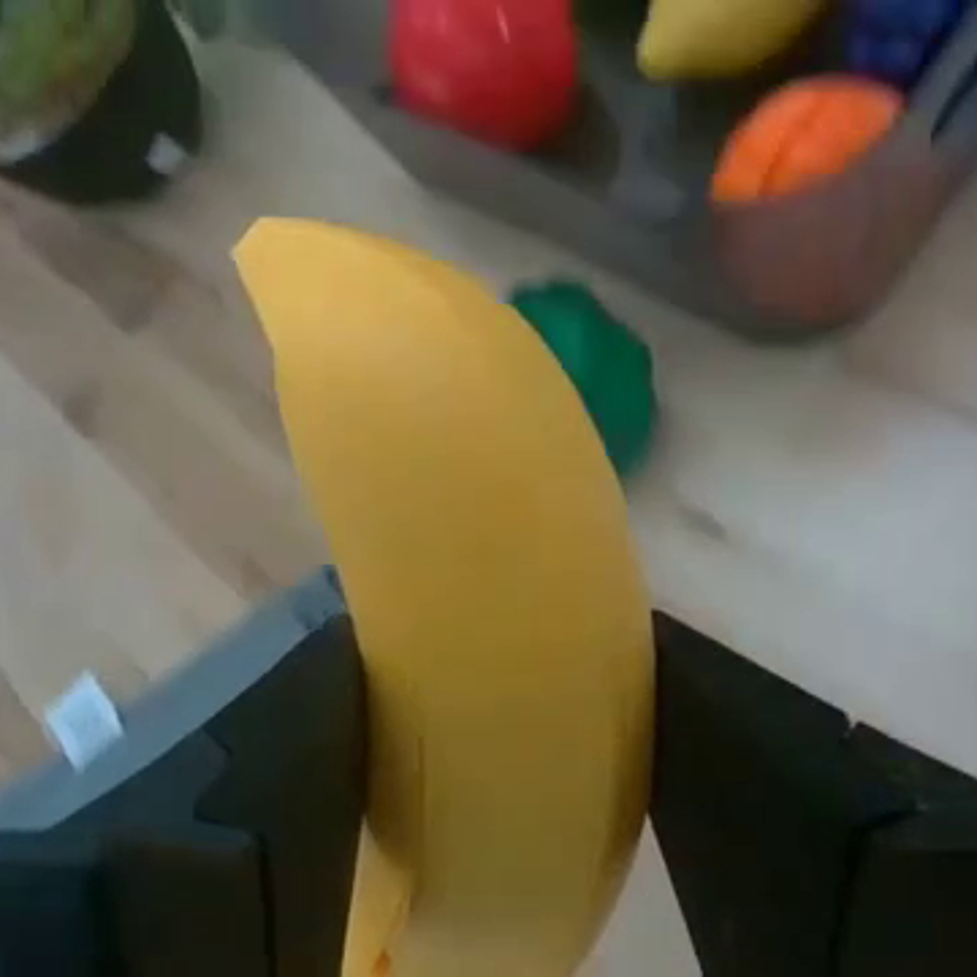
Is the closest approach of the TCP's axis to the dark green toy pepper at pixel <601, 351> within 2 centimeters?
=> No
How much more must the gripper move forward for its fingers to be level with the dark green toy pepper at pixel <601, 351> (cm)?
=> 11.8 centimeters
